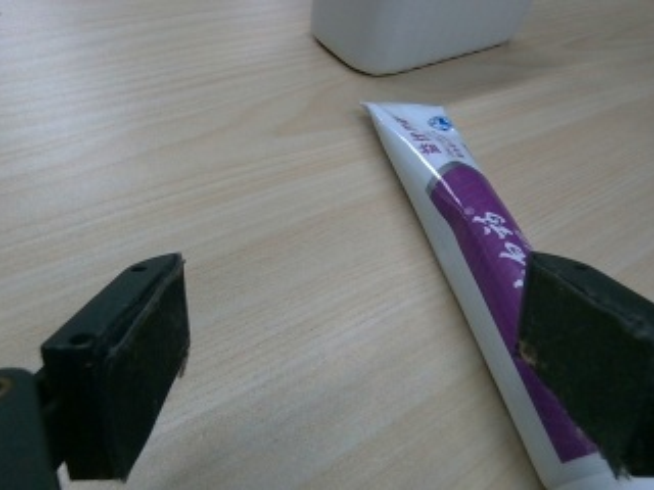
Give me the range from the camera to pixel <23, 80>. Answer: 20.3cm.
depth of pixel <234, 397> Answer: 12.9cm.
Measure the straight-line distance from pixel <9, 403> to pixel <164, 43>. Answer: 23.4cm.
